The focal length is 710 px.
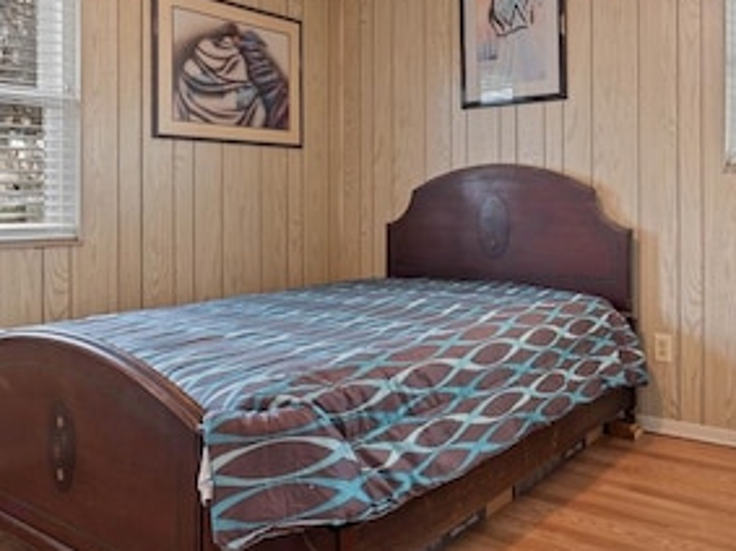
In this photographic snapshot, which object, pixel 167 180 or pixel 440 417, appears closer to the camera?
pixel 440 417

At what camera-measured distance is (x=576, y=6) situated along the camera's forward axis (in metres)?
3.17

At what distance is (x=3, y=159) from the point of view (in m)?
3.11

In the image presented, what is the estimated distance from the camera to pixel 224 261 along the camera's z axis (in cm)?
382

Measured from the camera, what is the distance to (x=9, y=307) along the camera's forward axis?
3.12 meters

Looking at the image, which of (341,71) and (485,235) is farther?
(341,71)

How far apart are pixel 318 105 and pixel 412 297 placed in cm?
166

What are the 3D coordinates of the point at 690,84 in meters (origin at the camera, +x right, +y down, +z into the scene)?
(1.40, -0.83, 2.82)

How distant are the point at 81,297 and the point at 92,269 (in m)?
0.13

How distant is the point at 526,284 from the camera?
3.34 m

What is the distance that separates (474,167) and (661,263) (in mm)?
1100

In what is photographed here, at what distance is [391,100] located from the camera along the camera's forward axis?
401 centimetres

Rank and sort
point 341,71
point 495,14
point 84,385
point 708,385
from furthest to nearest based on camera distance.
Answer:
1. point 341,71
2. point 495,14
3. point 708,385
4. point 84,385

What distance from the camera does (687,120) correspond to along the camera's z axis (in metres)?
2.84

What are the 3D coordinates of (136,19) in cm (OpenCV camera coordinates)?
(-102, -118, 337)

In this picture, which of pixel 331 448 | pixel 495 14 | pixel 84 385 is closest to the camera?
pixel 331 448

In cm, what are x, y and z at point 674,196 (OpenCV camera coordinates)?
(136, -35, 291)

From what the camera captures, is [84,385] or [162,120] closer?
[84,385]

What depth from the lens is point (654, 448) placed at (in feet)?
9.33

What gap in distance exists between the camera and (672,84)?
2.88 m

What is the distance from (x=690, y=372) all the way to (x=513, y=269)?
0.96 m

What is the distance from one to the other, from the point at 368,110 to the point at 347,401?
2704 millimetres

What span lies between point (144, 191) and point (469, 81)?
167cm
